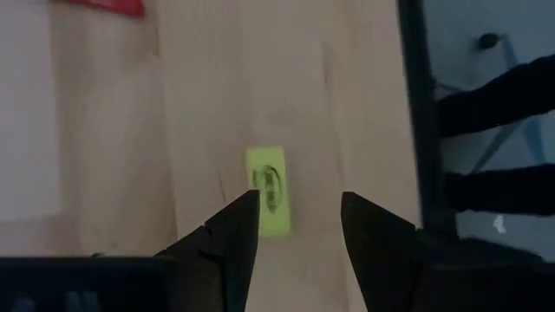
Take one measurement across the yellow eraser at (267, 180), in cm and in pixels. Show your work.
Actual size: about 5.1 cm
Edges: (264, 146), (273, 236)
Size in the image = sqrt((273 - 264)^2 + (236 - 146)^2) = 90 px
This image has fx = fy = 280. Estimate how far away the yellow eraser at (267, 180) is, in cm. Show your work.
Depth = focal length * actual size / size in the image = 280 * 5.1 / 90 = 15.9 cm
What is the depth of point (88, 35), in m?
0.14
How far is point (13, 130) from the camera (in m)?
0.13
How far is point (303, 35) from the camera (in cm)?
16.9
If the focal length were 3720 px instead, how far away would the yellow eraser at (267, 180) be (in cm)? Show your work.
Depth = focal length * actual size / size in the image = 3720 * 5.1 / 90 = 210.8 cm
